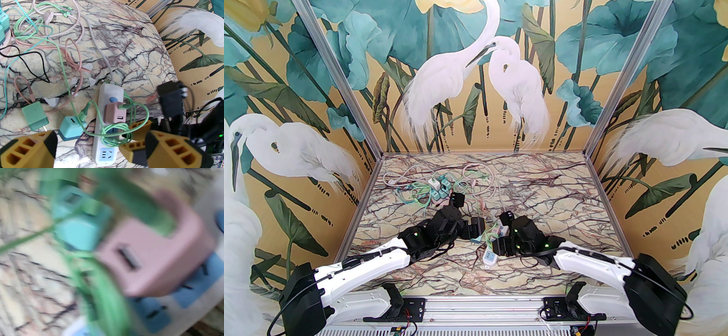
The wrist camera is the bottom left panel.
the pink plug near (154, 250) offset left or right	right 1.4 centimeters
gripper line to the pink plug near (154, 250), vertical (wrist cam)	up 4.5 centimeters
